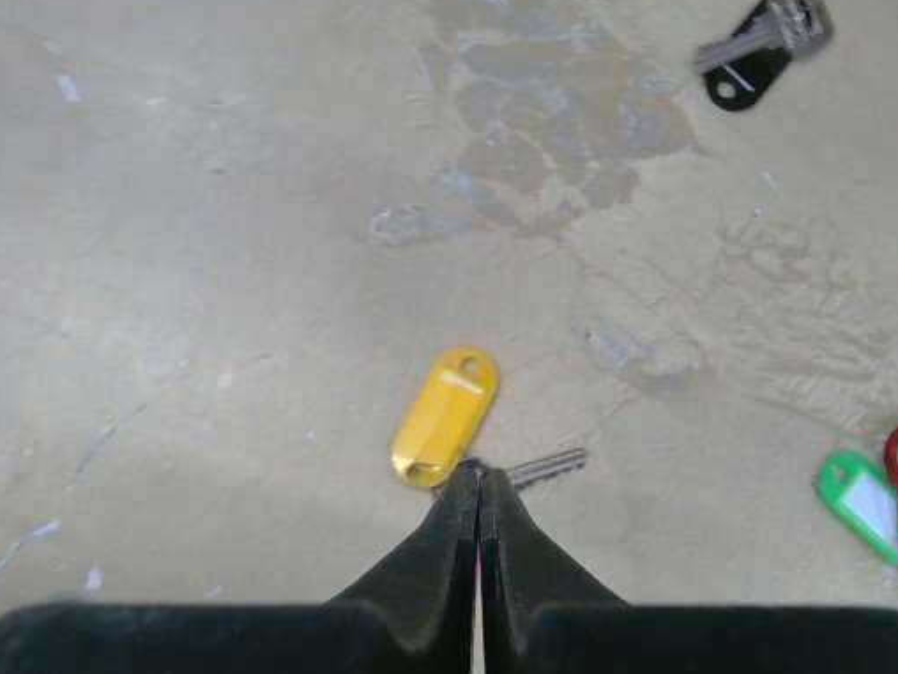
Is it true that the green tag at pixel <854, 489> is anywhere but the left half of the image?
yes
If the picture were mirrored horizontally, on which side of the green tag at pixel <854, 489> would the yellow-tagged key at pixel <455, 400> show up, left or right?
right
